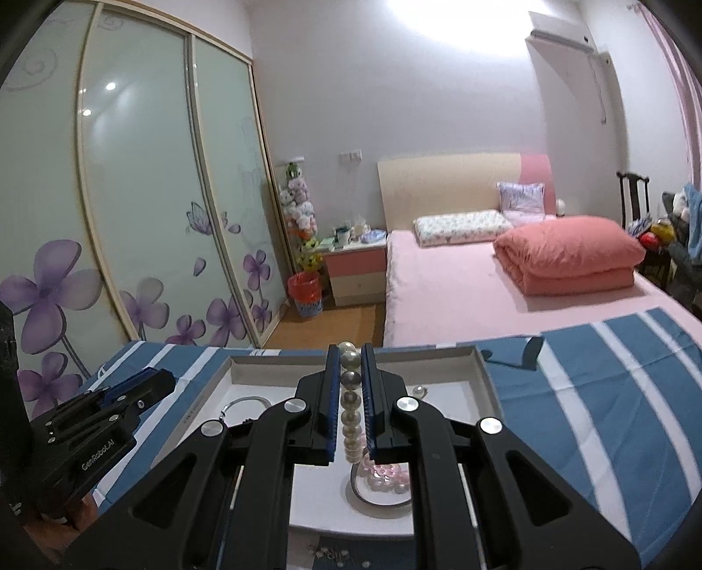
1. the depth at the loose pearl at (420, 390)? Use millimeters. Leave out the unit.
270
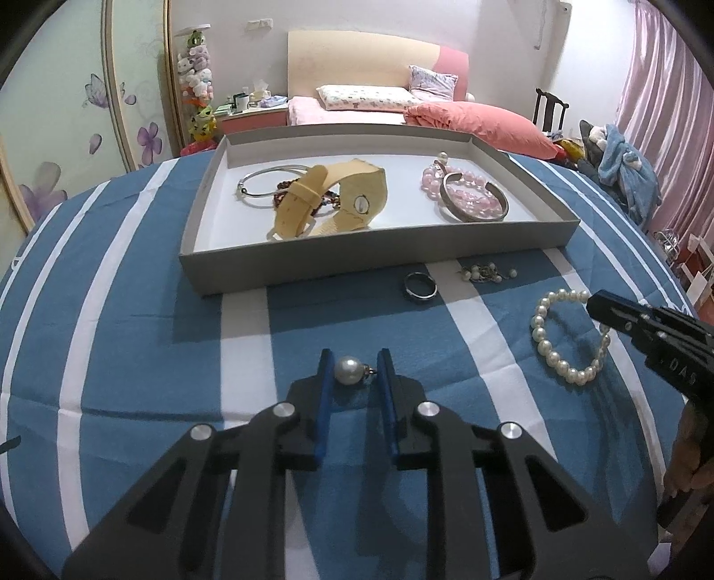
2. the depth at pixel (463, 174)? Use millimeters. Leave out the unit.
262
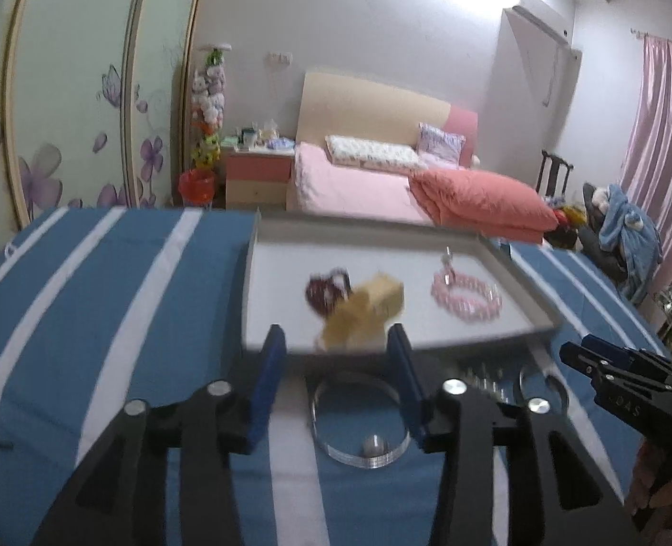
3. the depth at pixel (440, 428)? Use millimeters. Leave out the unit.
65
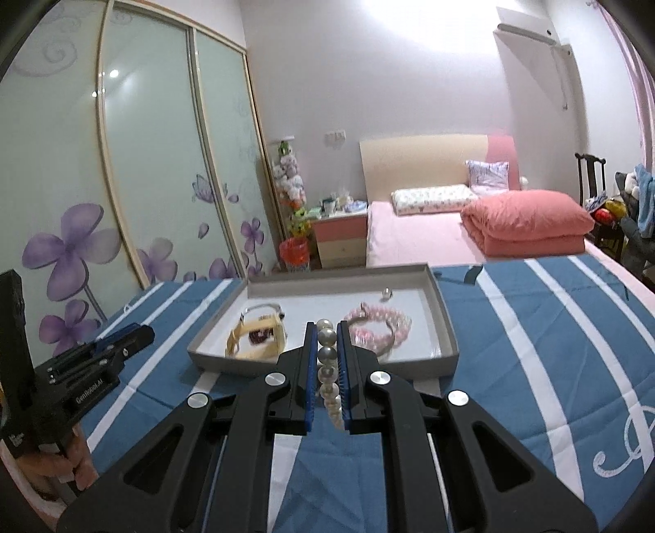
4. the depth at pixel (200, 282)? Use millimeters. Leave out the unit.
571
